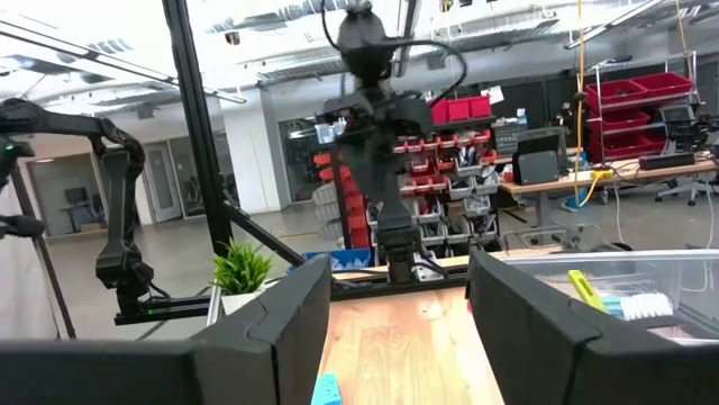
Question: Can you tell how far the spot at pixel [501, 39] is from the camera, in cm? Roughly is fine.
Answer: about 485 centimetres

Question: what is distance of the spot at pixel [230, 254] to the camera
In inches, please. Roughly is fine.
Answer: about 27 inches

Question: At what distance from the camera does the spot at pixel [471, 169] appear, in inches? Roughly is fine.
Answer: about 88 inches

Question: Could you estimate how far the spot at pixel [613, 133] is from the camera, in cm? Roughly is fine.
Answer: about 423 centimetres

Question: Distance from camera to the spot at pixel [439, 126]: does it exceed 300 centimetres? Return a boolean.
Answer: false

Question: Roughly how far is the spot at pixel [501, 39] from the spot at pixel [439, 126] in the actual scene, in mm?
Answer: about 3470 millimetres

